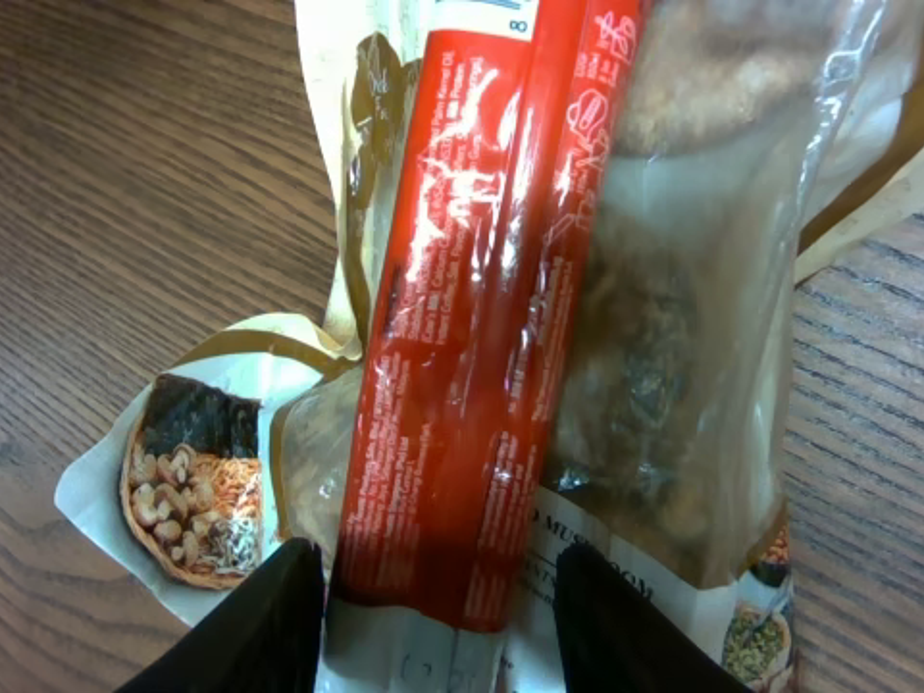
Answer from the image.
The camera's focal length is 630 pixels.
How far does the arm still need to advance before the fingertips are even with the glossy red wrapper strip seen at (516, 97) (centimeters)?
2.1
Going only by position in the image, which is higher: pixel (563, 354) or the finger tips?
pixel (563, 354)
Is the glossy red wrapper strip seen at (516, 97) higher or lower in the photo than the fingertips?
higher
